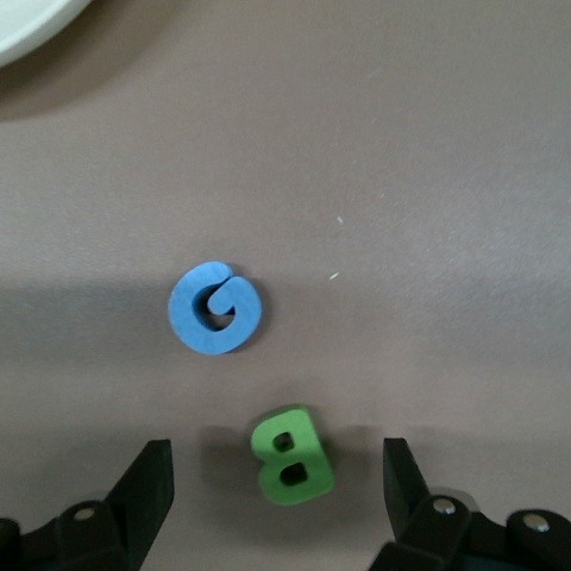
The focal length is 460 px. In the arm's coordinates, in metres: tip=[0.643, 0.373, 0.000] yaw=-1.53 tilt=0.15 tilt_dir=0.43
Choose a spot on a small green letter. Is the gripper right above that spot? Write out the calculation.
Small green letter: at (295, 475)
Where the gripper would land: (277, 454)
Error right in the picture ≈ 0.006 m
Error up in the picture ≈ -0.008 m
Picture right, in the arm's axes = (cos(yaw), sin(yaw)) = (cos(-1.53), sin(-1.53)) = (0.041, -0.999)
Picture up, in the arm's axes = (-sin(yaw), cos(yaw)) = (0.999, 0.041)
Move = error right × picture right + error up × picture up = 0.006 × (0.041, -0.999) + (-0.008) × (0.999, 0.041) = (-0.008, -0.006) m
Goal = tip + move = (0.643, 0.373) + (-0.008, -0.006) = (0.635, 0.367) m
Length of the move = √((-0.008)² + (-0.006)²) = 0.010 m
Lined up (within 0.02 m)? 0.010 < 0.02, so yes
